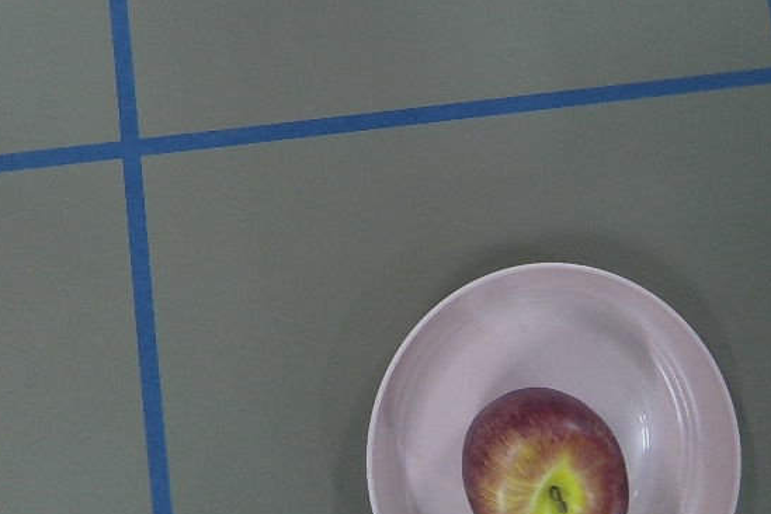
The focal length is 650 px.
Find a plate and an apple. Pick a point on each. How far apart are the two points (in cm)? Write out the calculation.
Plate: at (423, 413), depth ≈ 36.0 cm
Apple: at (547, 468), depth ≈ 29.5 cm
Offset across the image ≈ 5.3 cm
Depth offset = 36.0 - 29.5 = 6.5 cm
Total distance = sqrt(offset across the image^2 + depth offset^2) = sqrt(5.3^2 + 6.5^2) = 8.4 cm
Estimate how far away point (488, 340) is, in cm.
36.8
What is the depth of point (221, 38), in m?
0.38
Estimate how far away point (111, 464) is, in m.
0.35
